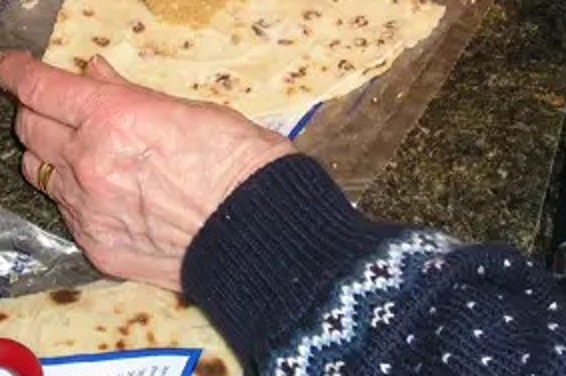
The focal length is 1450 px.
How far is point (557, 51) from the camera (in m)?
0.795
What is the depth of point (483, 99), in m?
0.771
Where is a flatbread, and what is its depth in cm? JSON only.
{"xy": [225, 3], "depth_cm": 80.4}
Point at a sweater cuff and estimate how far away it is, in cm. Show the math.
Position in the image: (277, 251)
Edges: (207, 313), (343, 193)
Size in pixels = sqrt((343 - 207)^2 + (313 - 193)^2) = 181 px
Actual size: about 7.8 cm
Distance = focal length * actual size / size in pixels = 1450 * 7.8 / 181 = 62.5 cm
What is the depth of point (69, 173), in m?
0.698
